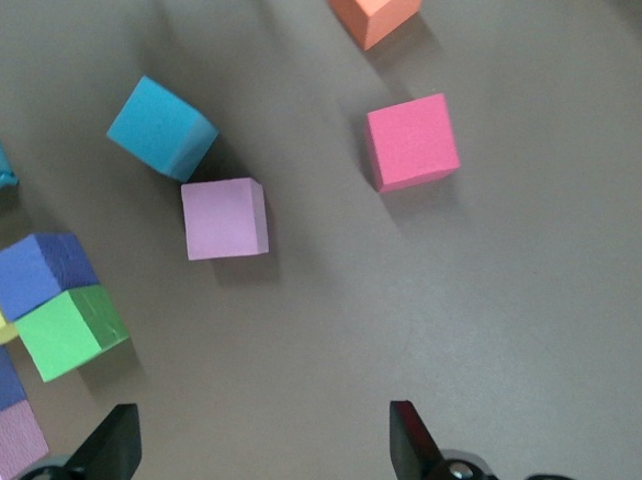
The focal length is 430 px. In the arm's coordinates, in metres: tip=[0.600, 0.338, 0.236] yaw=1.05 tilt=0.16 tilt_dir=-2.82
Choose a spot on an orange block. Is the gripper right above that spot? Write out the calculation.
Orange block: pixel (370, 11)
Spot straight below the gripper: (310, 313)
Error right in the picture ≈ 0.056 m
Error up in the picture ≈ 0.246 m
Picture right, in the arm's axes = (cos(yaw), sin(yaw)) = (cos(1.05), sin(1.05)) = (0.498, 0.867)
Picture up, in the arm's axes = (-sin(yaw), cos(yaw)) = (-0.867, 0.498)
Move = error right × picture right + error up × picture up = 0.056 × (0.498, 0.867) + 0.246 × (-0.867, 0.498) = (-0.185, 0.171) m
Goal = tip + move = (0.600, 0.338) + (-0.185, 0.171) = (0.415, 0.509) m
Distance to move = √((-0.185)² + 0.171²) = 0.252 m
Lined up (within 0.02 m)? 0.252 ≥ 0.02, so no
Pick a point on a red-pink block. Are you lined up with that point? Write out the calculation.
Red-pink block: pixel (408, 134)
Spot straight below the gripper: (310, 313)
Error right in the picture ≈ 0.084 m
Error up in the picture ≈ 0.149 m
Picture right, in the arm's axes = (cos(yaw), sin(yaw)) = (cos(1.05), sin(1.05)) = (0.498, 0.867)
Picture up, in the arm's axes = (-sin(yaw), cos(yaw)) = (-0.867, 0.498)
Move = error right × picture right + error up × picture up = 0.084 × (0.498, 0.867) + 0.149 × (-0.867, 0.498) = (-0.087, 0.147) m
Goal = tip + move = (0.600, 0.338) + (-0.087, 0.147) = (0.513, 0.485) m
Distance to move = √((-0.087)² + 0.147²) = 0.171 m
Lined up (within 0.02 m)? 0.171 ≥ 0.02, so no
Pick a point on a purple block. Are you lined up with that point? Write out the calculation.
Purple block: pixel (223, 210)
Spot straight below the gripper: (310, 313)
Error right in the picture ≈ -0.065 m
Error up in the picture ≈ 0.094 m
Picture right, in the arm's axes = (cos(yaw), sin(yaw)) = (cos(1.05), sin(1.05)) = (0.498, 0.867)
Picture up, in the arm's axes = (-sin(yaw), cos(yaw)) = (-0.867, 0.498)
Move = error right × picture right + error up × picture up = -0.065 × (0.498, 0.867) + 0.094 × (-0.867, 0.498) = (-0.114, -0.010) m
Goal = tip + move = (0.600, 0.338) + (-0.114, -0.010) = (0.486, 0.328) m
Distance to move = √((-0.114)² + (-0.010)²) = 0.114 m
Lined up (within 0.02 m)? 0.114 ≥ 0.02, so no
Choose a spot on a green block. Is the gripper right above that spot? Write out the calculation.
Green block: pixel (77, 326)
Spot straight below the gripper: (310, 313)
Error right in the picture ≈ -0.199 m
Error up in the picture ≈ -0.002 m
Picture right, in the arm's axes = (cos(yaw), sin(yaw)) = (cos(1.05), sin(1.05)) = (0.498, 0.867)
Picture up, in the arm's axes = (-sin(yaw), cos(yaw)) = (-0.867, 0.498)
Move = error right × picture right + error up × picture up = -0.199 × (0.498, 0.867) + (-0.002) × (-0.867, 0.498) = (-0.097, -0.174) m
Goal = tip + move = (0.600, 0.338) + (-0.097, -0.174) = (0.503, 0.164) m
Distance to move = √((-0.097)² + (-0.174)²) = 0.199 m
Lined up (within 0.02 m)? 0.199 ≥ 0.02, so no
